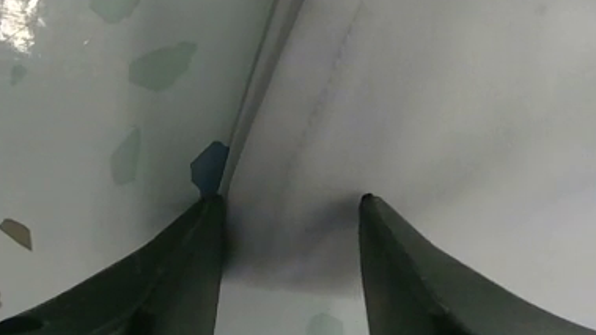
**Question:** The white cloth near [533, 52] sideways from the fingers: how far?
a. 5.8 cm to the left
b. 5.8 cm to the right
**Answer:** b

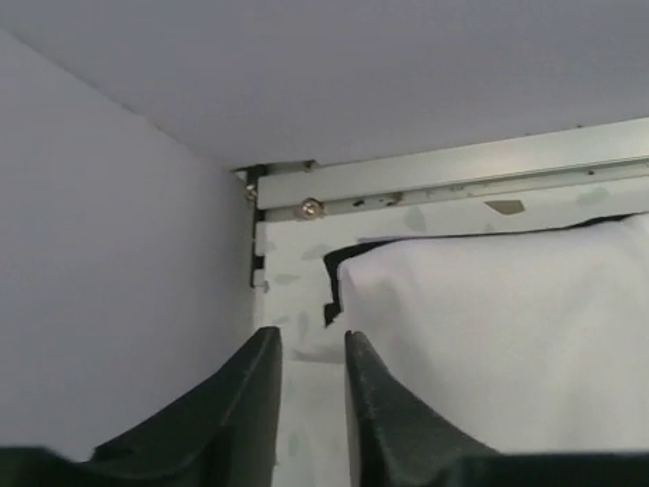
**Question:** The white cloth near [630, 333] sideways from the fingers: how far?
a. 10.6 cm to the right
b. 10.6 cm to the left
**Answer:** a

